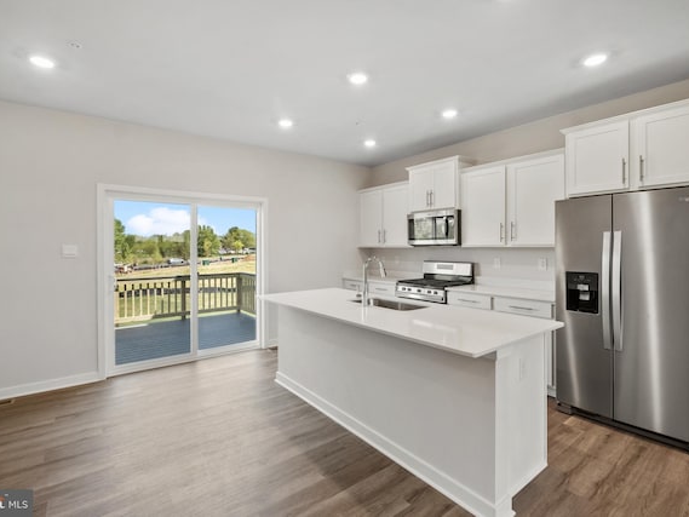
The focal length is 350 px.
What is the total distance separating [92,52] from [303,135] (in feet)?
7.28

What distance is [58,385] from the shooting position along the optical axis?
3.39 meters

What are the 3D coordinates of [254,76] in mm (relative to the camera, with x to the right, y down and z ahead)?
(-716, -1443, 2744)

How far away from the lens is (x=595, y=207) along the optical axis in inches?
109

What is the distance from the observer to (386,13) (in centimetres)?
203

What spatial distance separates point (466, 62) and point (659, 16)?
107 centimetres

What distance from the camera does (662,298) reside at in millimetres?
2467

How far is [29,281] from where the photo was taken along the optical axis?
10.7 feet

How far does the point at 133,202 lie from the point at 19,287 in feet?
4.32

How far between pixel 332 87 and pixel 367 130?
1147mm

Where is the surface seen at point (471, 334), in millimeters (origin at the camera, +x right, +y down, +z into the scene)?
(670, 404, 1851)

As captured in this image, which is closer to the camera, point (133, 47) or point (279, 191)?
point (133, 47)

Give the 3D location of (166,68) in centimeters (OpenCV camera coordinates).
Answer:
(-135, -143, 259)

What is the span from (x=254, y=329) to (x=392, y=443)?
3048 mm

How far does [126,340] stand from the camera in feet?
13.2

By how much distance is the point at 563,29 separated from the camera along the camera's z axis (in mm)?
2186

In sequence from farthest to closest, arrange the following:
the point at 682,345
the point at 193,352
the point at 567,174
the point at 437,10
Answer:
1. the point at 193,352
2. the point at 567,174
3. the point at 682,345
4. the point at 437,10

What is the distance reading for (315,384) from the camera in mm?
3065

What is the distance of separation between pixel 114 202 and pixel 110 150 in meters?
0.55

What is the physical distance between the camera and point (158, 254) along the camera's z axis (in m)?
4.07

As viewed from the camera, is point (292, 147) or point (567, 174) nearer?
point (567, 174)

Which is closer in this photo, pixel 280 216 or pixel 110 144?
pixel 110 144

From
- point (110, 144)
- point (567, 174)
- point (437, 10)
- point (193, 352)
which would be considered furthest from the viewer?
point (193, 352)
